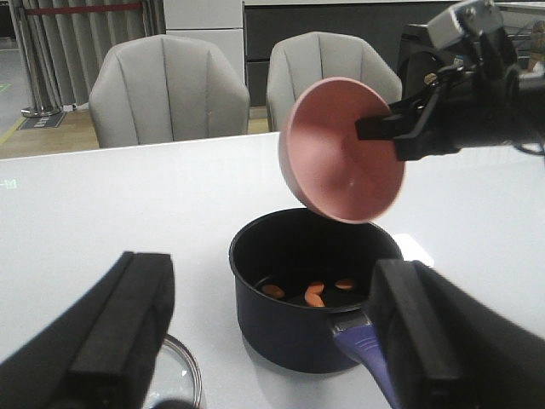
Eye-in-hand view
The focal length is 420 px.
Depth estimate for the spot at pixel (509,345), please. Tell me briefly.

Close to 7.1 cm.

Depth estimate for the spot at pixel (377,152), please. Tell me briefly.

Close to 41.3 cm.

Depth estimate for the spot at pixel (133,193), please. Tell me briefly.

Close to 72.3 cm.

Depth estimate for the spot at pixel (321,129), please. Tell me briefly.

Close to 41.7 cm.

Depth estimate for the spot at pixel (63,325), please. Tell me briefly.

Close to 7.9 cm.

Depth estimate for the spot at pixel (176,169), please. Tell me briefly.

Close to 81.2 cm.

